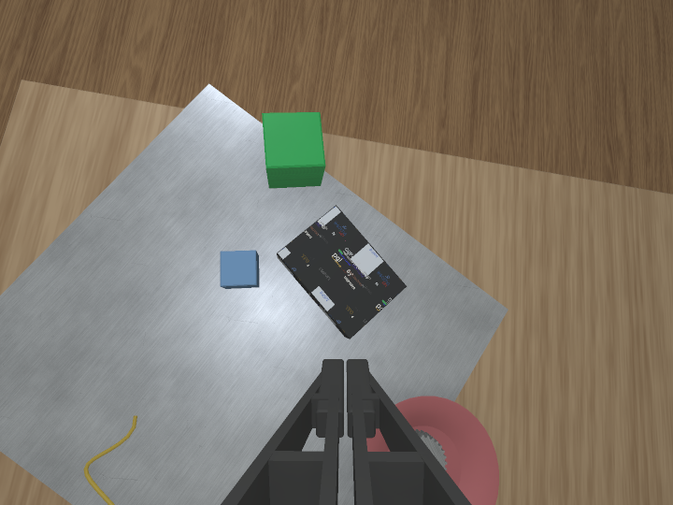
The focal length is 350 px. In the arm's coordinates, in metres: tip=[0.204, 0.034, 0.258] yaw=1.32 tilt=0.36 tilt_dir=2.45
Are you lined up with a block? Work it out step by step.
Block: pixel (293, 149)
Spot straight below the gripper: (310, 334)
Gap right in the image ≈ -0.021 m
Gap up in the image ≈ 0.172 m
Image right, in the arm's axes = (cos(yaw), sin(yaw)) = (cos(1.32), sin(1.32)) = (0.248, 0.969)
Image up, in the arm's axes = (-sin(yaw), cos(yaw)) = (-0.969, 0.248)
Move = gap right * image right + gap up * image up = -0.021 * (0.248, 0.969) + 0.172 * (-0.969, 0.248) = (-0.172, 0.022) m
New position = tip + move = (0.204, 0.034) + (-0.172, 0.022) = (0.032, 0.056) m
Distance to move = sqrt((-0.172)^2 + 0.022^2) = 0.173 m
Lined up (within 0.02 m)? 0.173 >= 0.02, so no
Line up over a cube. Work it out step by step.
Cube: pixel (239, 269)
Spot straight below the gripper: (310, 334)
Gap right in the image ≈ -0.068 m
Gap up in the image ≈ 0.061 m
Image right, in the arm's axes = (cos(yaw), sin(yaw)) = (cos(1.32), sin(1.32)) = (0.248, 0.969)
Image up, in the arm's axes = (-sin(yaw), cos(yaw)) = (-0.969, 0.248)
Move = gap right * image right + gap up * image up = -0.068 * (0.248, 0.969) + 0.061 * (-0.969, 0.248) = (-0.076, -0.051) m
New position = tip + move = (0.204, 0.034) + (-0.076, -0.051) = (0.128, -0.017) m
Distance to move = sqrt((-0.076)^2 + (-0.051)^2) = 0.092 m
Lined up to begin with (within 0.02 m)? 0.092 >= 0.02, so no
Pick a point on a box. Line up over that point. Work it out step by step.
Box: pixel (341, 271)
Spot straight below the gripper: (310, 334)
Gap right in the image ≈ 0.027 m
Gap up in the image ≈ 0.062 m
Image right, in the arm's axes = (cos(yaw), sin(yaw)) = (cos(1.32), sin(1.32)) = (0.248, 0.969)
Image up, in the arm's axes = (-sin(yaw), cos(yaw)) = (-0.969, 0.248)
Move = gap right * image right + gap up * image up = 0.027 * (0.248, 0.969) + 0.062 * (-0.969, 0.248) = (-0.053, 0.042) m
New position = tip + move = (0.204, 0.034) + (-0.053, 0.042) = (0.151, 0.076) m
Distance to move = sqrt((-0.053)^2 + 0.042^2) = 0.068 m
Lined up to begin with (within 0.02 m)? 0.068 >= 0.02, so no
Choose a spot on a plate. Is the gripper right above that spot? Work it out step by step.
Plate: pixel (457, 442)
Spot straight below the gripper: (310, 334)
Gap right in the image ≈ 0.148 m
Gap up in the image ≈ -0.105 m
Image right, in the arm's axes = (cos(yaw), sin(yaw)) = (cos(1.32), sin(1.32)) = (0.248, 0.969)
Image up, in the arm's axes = (-sin(yaw), cos(yaw)) = (-0.969, 0.248)
Move = gap right * image right + gap up * image up = 0.148 * (0.248, 0.969) + (-0.105) * (-0.969, 0.248) = (0.138, 0.117) m
New position = tip + move = (0.204, 0.034) + (0.138, 0.117) = (0.342, 0.151) m
Distance to move = sqrt(0.138^2 + 0.117^2) = 0.181 m
Lined up (within 0.02 m)? 0.181 >= 0.02, so no
